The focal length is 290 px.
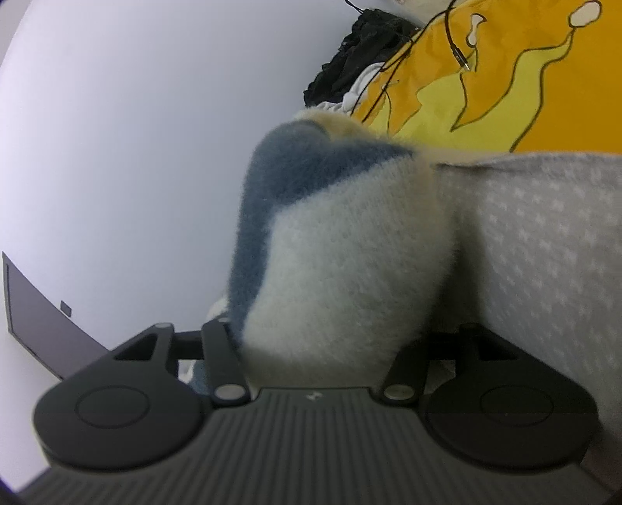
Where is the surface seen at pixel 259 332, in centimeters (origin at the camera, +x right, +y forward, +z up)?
(-1.9, 8.7, -2.6)

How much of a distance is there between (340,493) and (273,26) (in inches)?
43.37

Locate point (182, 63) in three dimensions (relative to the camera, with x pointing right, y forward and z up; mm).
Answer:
(-483, 783, 659)

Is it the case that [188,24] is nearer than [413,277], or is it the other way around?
[413,277]

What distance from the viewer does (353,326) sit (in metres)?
0.080

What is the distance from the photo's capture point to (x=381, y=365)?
3.20 inches

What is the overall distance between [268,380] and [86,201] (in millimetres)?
1295

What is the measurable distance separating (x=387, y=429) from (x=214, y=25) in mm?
1138

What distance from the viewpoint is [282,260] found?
83 millimetres

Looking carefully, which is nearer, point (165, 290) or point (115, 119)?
point (115, 119)

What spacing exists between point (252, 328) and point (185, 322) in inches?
49.55

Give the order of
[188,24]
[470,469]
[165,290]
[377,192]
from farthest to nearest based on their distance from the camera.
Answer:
[165,290] → [188,24] → [377,192] → [470,469]

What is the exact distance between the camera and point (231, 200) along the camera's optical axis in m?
1.002

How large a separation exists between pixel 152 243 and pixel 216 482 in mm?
1189

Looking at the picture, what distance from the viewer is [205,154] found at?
92.9 cm

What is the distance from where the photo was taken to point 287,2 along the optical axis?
0.731 m

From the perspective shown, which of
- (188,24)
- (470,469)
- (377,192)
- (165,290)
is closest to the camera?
(470,469)

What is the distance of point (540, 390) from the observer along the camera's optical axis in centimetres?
4.7

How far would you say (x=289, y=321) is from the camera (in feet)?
0.273

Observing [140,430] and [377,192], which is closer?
[140,430]

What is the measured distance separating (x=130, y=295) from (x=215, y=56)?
3.441 feet

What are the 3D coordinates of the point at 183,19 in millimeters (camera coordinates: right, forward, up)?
(-489, 706, 829)

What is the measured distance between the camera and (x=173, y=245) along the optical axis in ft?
3.408
